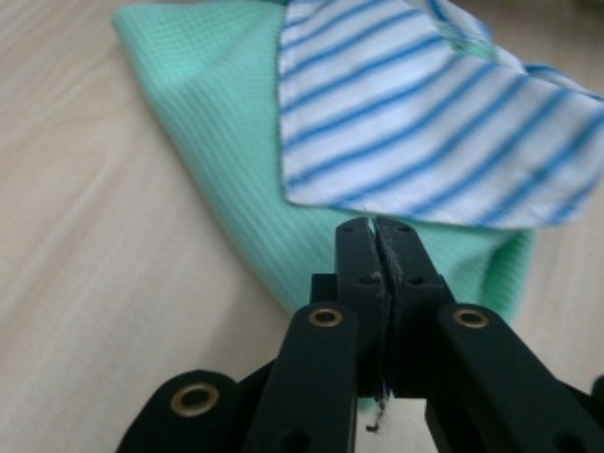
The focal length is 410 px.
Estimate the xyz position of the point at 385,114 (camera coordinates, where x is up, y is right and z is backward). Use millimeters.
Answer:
(46, 34, -164)

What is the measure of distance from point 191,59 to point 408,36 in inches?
3.58

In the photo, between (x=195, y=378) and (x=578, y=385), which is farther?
(x=578, y=385)

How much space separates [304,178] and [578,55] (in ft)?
0.59

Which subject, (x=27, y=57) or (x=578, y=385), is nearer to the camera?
(x=578, y=385)

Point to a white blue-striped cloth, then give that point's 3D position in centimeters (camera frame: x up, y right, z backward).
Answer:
[427,114], at (4.6, 5.2, -16.4)

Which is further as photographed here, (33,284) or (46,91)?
(46,91)

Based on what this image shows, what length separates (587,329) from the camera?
0.483 ft

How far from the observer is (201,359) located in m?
0.13

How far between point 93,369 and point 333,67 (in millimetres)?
141

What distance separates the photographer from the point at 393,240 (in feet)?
0.31

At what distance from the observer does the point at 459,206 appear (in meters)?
0.15

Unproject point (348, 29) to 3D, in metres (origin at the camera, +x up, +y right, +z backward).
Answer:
(0.087, 0.021, -0.178)

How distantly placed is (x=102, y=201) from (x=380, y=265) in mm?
108

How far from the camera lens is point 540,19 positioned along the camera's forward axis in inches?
8.50

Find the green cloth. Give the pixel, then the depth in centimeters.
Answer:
[219, 121], 15.4 centimeters

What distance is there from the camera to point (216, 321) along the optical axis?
0.447ft

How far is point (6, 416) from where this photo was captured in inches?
4.78

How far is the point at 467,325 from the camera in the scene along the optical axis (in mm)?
67
